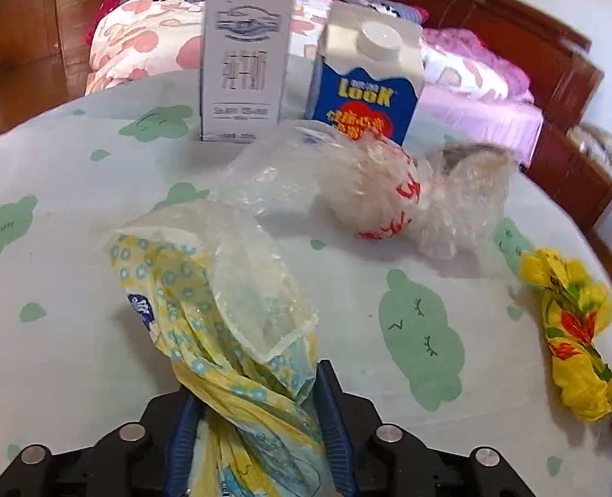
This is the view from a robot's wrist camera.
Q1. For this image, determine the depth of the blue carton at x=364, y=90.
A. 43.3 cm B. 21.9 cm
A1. B.

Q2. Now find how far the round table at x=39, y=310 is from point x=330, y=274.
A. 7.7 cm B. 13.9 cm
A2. B.

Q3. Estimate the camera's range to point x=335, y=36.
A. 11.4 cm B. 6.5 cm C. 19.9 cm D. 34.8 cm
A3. C.

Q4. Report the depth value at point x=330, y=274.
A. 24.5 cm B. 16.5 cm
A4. B.

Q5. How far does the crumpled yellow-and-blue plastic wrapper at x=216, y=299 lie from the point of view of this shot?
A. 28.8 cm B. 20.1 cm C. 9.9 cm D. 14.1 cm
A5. C.

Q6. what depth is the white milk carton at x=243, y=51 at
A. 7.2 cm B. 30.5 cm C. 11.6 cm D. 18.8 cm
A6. D.

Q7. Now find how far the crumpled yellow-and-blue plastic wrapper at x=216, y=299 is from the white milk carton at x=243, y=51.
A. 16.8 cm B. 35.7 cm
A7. A.

